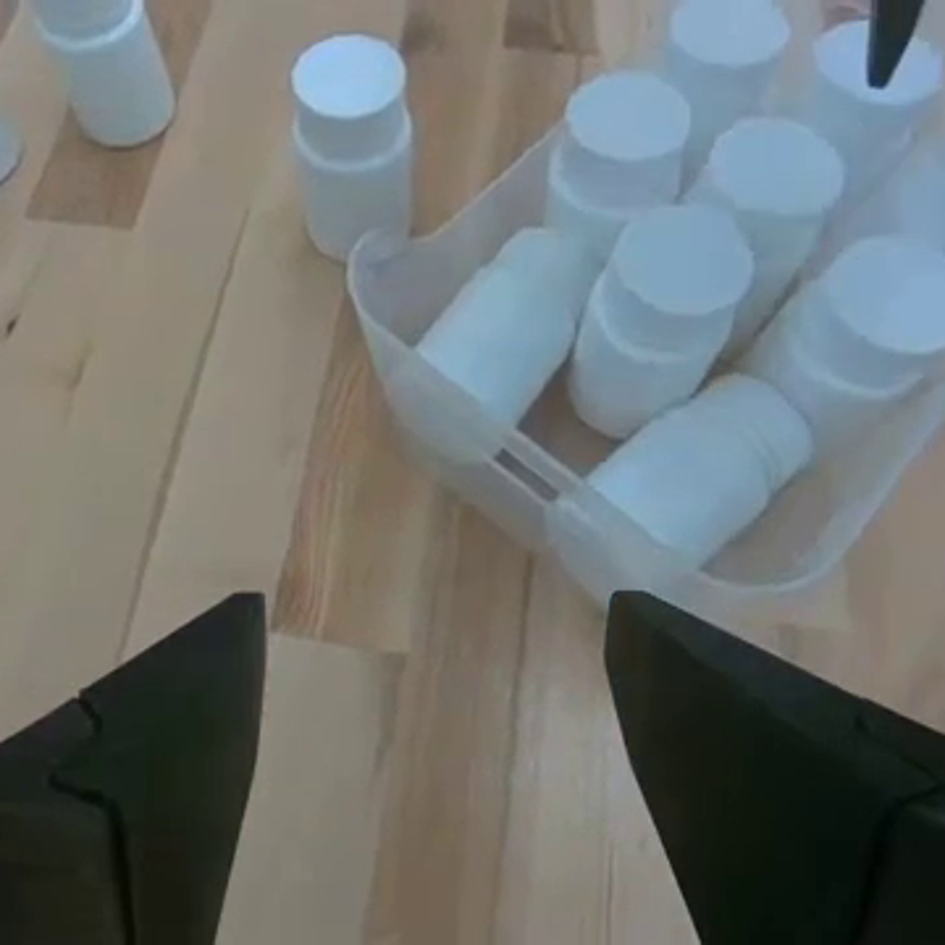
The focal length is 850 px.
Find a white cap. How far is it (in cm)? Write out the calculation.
Location: (350, 66)
Edge pixels: (295, 99), (403, 94)
Apparent span = sqrt((403 - 295)^2 + (99 - 94)^2) = 108 px
True span: about 3.3 cm
Distance from the camera = focal length * true span / apparent span = 850 * 3.3 / 108 = 26.0 cm
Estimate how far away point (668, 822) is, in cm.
8.9
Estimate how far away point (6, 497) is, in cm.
28.9
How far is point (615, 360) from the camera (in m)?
0.244
